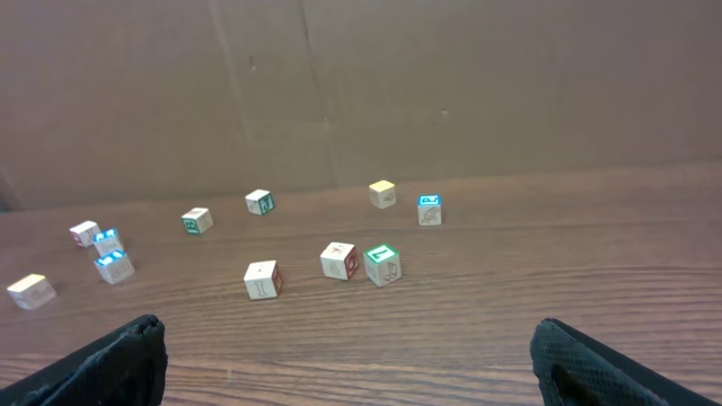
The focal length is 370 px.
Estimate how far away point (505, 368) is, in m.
0.284
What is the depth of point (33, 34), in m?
0.645
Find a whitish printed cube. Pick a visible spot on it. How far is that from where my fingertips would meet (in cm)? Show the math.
Where the fingertips would meet: at (357, 336), depth ~ 9.5 cm
Whitish printed cube: at (31, 291), depth ~ 44.7 cm
Ahead = object depth - fingertip depth = 44.7 - 9.5 = 35.2 cm
Right of the fingertips ~ -40.2 cm
Down from the fingertips ~ 7.6 cm
Straight-line distance = sqrt(ahead**2 + right**2 + down**2) = sqrt(35.2**2 + (-40.2)**2 + 7.6**2) = 54.0 cm
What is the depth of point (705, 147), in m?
0.537
